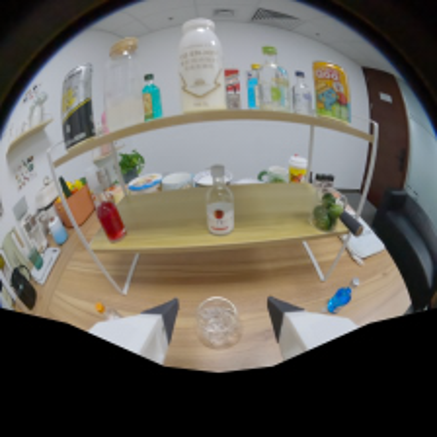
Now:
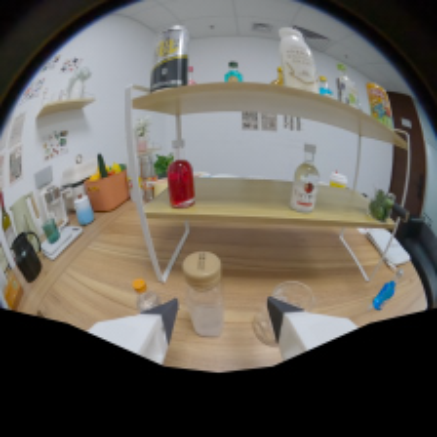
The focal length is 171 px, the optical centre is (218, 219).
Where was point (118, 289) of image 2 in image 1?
[93, 304]
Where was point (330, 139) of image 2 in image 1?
hidden
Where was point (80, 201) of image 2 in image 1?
[53, 224]
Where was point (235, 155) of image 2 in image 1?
[200, 140]
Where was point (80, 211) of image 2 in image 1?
[55, 233]
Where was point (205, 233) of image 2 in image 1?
hidden
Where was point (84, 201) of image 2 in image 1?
[57, 223]
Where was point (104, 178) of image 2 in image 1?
[69, 197]
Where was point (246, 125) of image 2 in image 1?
hidden
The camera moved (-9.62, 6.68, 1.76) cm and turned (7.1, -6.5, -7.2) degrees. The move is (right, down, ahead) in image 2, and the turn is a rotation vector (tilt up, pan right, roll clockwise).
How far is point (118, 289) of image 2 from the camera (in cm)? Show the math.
Same point in image 1: (93, 304)
Lens distortion: too large to triangulate
Depth by eye ~ 28.8 cm
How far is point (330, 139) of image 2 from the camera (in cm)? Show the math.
Same point in image 1: hidden, so can't triangulate
Depth by eye ~ 161.1 cm
